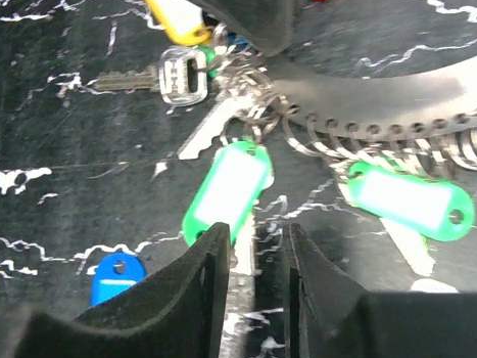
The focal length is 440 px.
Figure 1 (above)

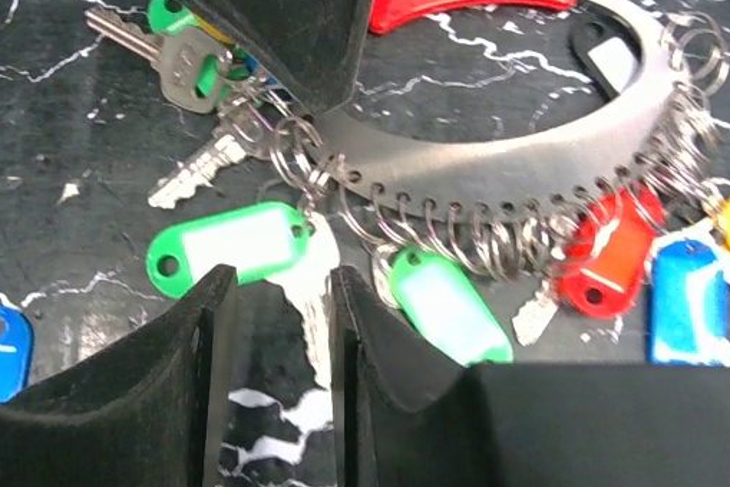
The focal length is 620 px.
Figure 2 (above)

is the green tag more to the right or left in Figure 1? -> right
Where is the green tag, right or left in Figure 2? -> left
